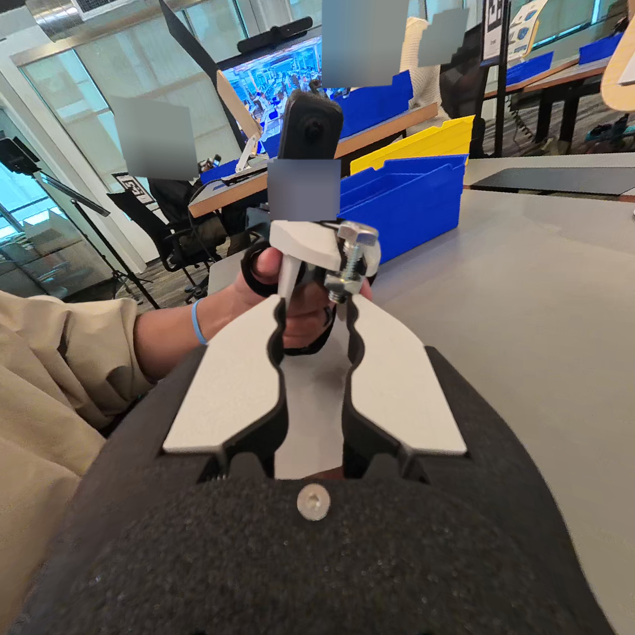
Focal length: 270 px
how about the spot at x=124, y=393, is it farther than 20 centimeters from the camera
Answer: yep
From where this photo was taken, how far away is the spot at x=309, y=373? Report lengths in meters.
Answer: 0.282 meters
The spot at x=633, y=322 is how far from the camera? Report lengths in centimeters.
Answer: 21.1 centimeters
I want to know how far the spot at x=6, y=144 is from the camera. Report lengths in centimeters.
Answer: 244.6 centimeters
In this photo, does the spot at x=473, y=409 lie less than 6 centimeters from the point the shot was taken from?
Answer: nope
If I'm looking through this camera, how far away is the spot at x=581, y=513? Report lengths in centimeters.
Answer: 13.8 centimeters
